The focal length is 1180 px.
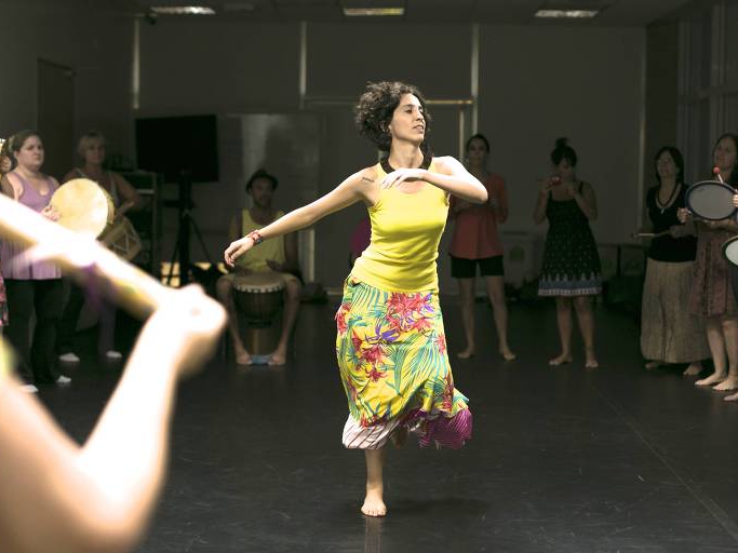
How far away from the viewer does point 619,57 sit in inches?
511

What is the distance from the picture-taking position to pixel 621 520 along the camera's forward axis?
13.3ft

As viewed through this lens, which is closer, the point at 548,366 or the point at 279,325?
the point at 548,366

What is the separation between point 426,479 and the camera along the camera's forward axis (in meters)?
4.70

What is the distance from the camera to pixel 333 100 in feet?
43.1

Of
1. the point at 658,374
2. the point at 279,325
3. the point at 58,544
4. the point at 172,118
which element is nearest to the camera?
the point at 58,544

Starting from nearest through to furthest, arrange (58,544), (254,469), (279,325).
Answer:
1. (58,544)
2. (254,469)
3. (279,325)

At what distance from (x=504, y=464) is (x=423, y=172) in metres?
1.86

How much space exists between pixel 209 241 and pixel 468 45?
3598 millimetres

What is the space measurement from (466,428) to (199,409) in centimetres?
233

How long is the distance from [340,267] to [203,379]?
6309 mm

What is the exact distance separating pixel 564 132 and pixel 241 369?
21.8 feet

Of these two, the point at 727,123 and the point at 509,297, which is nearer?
the point at 727,123

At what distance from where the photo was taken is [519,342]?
9.10 metres

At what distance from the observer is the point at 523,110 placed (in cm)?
1305

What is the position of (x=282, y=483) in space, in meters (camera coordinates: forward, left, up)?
(4.57, 0.33, -0.80)

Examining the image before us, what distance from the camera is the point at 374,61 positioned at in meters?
13.1

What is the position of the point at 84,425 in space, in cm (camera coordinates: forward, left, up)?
(563, 135, -71)

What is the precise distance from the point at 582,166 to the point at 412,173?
32.8ft

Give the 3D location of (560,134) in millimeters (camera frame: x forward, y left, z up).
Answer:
(13016, -2115, 1572)

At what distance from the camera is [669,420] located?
589 centimetres

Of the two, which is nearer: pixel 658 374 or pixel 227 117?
pixel 658 374

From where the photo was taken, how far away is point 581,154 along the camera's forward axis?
42.9ft
